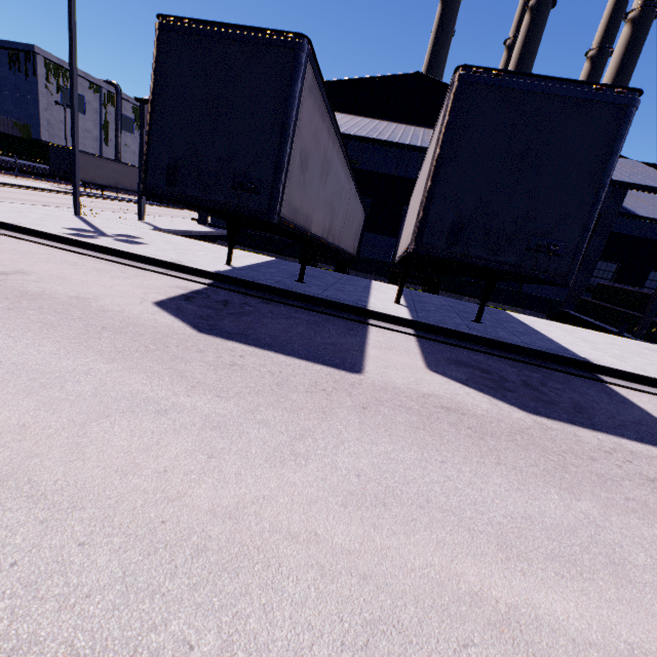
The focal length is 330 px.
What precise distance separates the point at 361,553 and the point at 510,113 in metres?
6.10

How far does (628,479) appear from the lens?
11.7 ft

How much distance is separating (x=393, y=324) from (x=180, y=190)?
5.12 metres

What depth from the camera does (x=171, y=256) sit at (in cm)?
923

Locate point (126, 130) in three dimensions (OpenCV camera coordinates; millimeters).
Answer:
(-35942, -35210, 58531)

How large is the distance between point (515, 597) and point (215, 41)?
7.74 metres

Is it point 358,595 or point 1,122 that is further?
point 1,122

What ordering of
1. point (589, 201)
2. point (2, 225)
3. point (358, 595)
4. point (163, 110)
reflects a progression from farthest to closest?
point (2, 225) > point (163, 110) > point (589, 201) > point (358, 595)

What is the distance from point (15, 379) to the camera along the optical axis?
310cm

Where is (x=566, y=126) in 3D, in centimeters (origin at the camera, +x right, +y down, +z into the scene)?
(355, -302, 491)

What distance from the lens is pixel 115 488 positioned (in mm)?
2215

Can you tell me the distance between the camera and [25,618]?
4.89ft

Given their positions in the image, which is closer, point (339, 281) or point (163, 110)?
point (163, 110)

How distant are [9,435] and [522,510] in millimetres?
4104

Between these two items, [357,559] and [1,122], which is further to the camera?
[1,122]

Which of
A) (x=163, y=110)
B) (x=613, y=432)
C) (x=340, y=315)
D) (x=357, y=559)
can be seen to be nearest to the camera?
(x=357, y=559)

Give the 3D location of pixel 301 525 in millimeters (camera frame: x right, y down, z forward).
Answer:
(-185, 1335, 2230)

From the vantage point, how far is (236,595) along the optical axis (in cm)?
175

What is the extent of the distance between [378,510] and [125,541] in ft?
5.44

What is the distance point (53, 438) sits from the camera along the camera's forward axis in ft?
8.24

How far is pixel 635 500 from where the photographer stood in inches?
127

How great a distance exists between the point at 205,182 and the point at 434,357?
5.21 meters

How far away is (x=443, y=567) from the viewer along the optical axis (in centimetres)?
214
